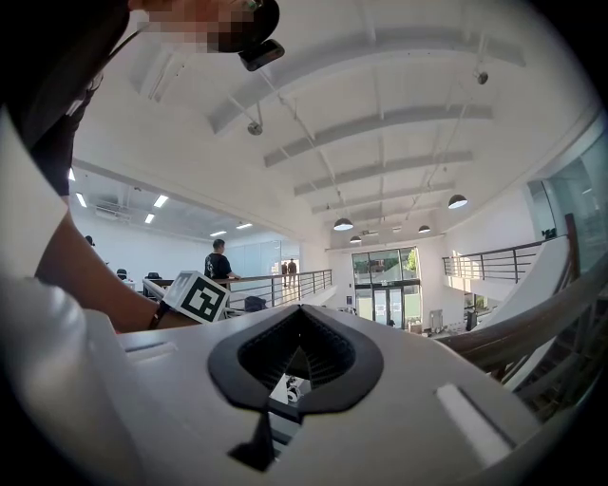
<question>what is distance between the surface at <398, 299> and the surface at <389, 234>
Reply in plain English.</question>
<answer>2.75 m</answer>
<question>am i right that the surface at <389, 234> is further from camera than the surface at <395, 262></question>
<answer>No</answer>
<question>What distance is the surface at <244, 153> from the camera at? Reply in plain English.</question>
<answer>Looks like 2.12 m.</answer>
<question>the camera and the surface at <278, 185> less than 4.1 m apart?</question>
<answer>Yes</answer>
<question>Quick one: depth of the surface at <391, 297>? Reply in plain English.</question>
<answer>It's roughly 5.00 m from the lens.</answer>
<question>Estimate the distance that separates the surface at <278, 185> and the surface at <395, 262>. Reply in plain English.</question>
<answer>About 5.19 m apart.</answer>
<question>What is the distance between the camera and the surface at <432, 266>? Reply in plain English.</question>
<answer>Roughly 4.37 m from the viewpoint.</answer>
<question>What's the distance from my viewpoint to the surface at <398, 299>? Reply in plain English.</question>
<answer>It's about 4.87 m away.</answer>
